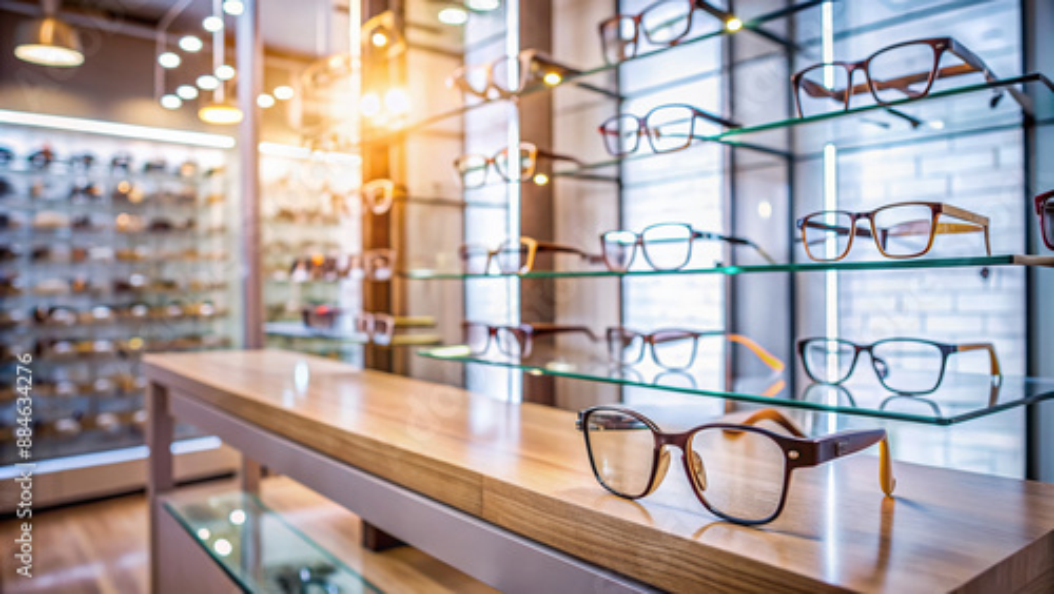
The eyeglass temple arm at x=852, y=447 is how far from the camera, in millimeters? 451 millimeters.
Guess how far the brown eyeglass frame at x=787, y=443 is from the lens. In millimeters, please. 439 millimeters.
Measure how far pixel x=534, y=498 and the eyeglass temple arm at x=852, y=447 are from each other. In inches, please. 7.6 inches.
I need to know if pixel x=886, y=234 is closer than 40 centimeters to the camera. No.
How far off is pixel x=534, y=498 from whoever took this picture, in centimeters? 51.2 centimeters.
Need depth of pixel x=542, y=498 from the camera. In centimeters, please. 50.6 centimeters.
